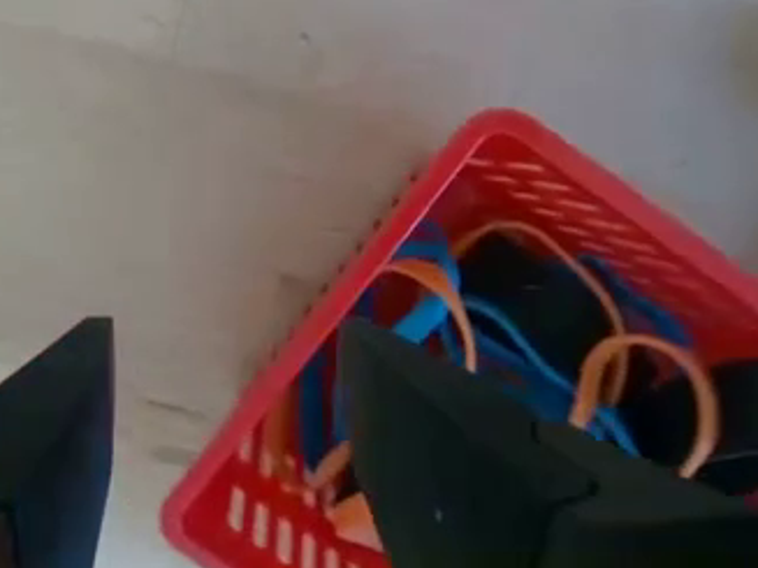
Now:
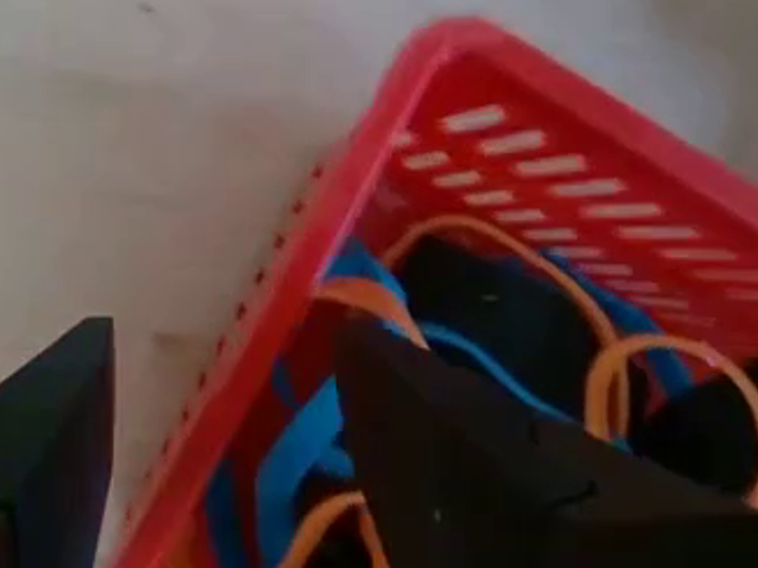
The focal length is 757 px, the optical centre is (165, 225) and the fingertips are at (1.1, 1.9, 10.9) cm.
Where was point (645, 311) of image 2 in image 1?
[663, 308]
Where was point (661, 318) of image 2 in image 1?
[676, 323]
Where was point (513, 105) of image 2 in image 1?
[545, 166]
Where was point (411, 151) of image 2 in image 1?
[488, 171]
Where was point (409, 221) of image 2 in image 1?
[486, 217]
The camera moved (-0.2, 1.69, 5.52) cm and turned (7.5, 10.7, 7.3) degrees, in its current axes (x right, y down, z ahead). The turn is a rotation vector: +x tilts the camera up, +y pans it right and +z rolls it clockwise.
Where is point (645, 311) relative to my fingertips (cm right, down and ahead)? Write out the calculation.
In image 1: (663, 308)
Lens distortion: small
Without the rotation = (663, 308) rotated by (-7.5, -10.7, -7.3) degrees = (499, 346)
Parallax in x = 499 - 645 = -146 px
Pixels from centre = 499 - 165 = 334 px
Depth = (focal length * move right - pixels from centre * move ahead) / parallax = (757 * (-0.2) - 334 * 5.52) / (-146) = (-151.4 - 1843.68) / (-146) = -1995.08 / (-146) = 13.7 cm
Right of the camera = (x - centre x) * depth / focal length = (645 - 165) * 13.7 / 757 = 8.7 cm
Down from the camera = (y - centre y) * depth / focal length = (311 - 225) * 13.7 / 757 = 1.6 cm
From the fingertips = (right, down, depth) - fingertips = (8.7, 1.6, 13.7) - (1.1, 1.9, 10.9) = (7.6, -0.3, 2.8) cm
Would the fingertips close on that exact spot? no
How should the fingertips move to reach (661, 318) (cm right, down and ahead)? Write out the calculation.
In image 1: (676, 323)
Lens distortion: small
Without the rotation = (676, 323) rotated by (-7.5, -10.7, -7.3) degrees = (512, 358)
Parallax in x = 512 - 661 = -149 px
Pixels from centre = 512 - 165 = 347 px
Depth = (focal length * move right - pixels from centre * move ahead) / parallax = (757 * (-0.2) - 347 * 5.52) / (-149) = (-151.4 - 1915.44) / (-149) = -2066.84 / (-149) = 13.9 cm
Right of the camera = (x - centre x) * depth / focal length = (661 - 165) * 13.9 / 757 = 9.1 cm
Down from the camera = (y - centre y) * depth / focal length = (318 - 225) * 13.9 / 757 = 1.7 cm
From the fingertips = (right, down, depth) - fingertips = (9.1, 1.7, 13.9) - (1.1, 1.9, 10.9) = (8.0, -0.2, 3.0) cm
Would the fingertips close on that exact spot? no
